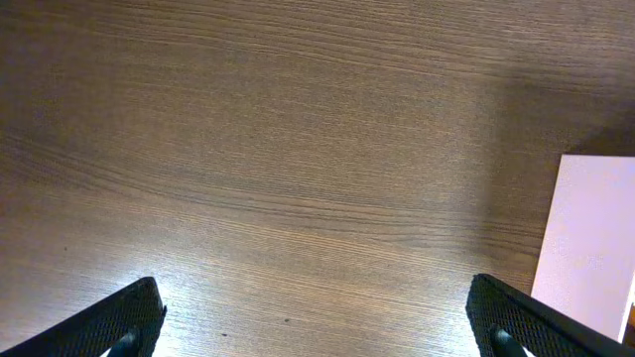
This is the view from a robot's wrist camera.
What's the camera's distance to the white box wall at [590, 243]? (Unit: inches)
9.8

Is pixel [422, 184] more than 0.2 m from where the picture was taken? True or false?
true

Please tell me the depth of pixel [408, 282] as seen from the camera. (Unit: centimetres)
33.1

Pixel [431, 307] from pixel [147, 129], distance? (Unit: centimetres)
35.5

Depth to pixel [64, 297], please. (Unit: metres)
0.378

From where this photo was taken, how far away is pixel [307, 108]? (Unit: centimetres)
32.6

